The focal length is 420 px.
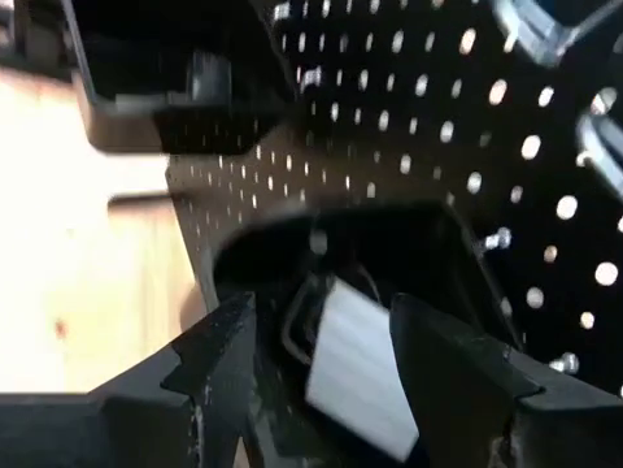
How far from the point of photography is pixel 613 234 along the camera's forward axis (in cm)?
15.6

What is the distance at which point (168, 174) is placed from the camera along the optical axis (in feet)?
1.480

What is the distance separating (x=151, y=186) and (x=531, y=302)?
15.05 inches

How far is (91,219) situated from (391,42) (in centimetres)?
32.1

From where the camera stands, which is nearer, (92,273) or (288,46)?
(288,46)

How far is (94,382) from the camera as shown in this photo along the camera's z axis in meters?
0.338

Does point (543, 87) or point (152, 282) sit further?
point (152, 282)

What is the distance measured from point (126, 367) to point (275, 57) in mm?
283

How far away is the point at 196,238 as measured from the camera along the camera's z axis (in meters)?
0.411

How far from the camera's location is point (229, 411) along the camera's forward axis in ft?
0.244

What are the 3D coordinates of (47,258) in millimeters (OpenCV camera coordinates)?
(-237, 22, 358)

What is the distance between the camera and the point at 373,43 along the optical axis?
23.2 centimetres

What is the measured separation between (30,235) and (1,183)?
5.7 centimetres

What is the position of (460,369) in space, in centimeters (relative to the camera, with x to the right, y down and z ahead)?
(2.5, 2.3, 7.3)

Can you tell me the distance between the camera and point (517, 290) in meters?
0.183

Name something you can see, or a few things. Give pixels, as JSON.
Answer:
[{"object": "bin", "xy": [338, 241]}]

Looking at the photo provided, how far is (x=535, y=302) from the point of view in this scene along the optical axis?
0.178 metres

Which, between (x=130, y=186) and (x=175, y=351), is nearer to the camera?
(x=175, y=351)
